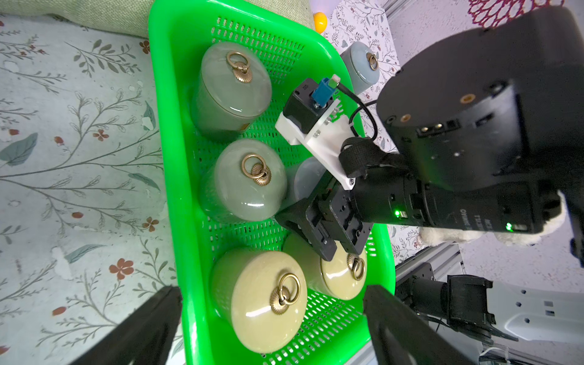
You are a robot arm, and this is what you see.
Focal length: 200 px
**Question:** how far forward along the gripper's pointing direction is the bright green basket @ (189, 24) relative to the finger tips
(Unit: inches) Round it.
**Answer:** Still 7 inches.

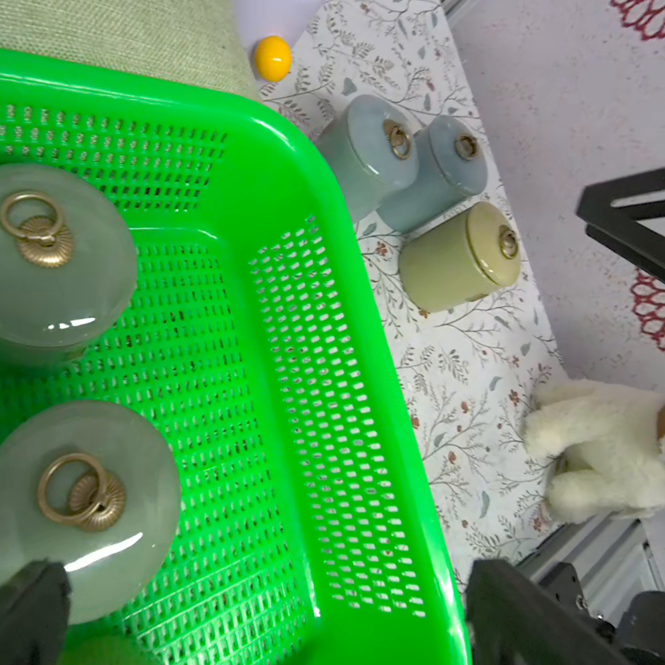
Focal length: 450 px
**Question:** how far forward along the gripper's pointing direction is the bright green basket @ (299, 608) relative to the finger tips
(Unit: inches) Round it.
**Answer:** Still 5 inches.

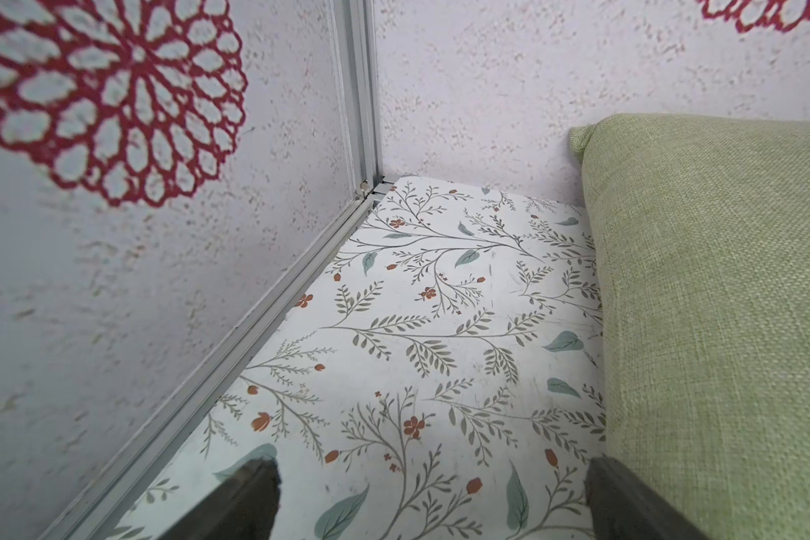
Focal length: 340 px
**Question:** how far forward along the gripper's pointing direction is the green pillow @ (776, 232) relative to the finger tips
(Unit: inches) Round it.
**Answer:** Still 4 inches.

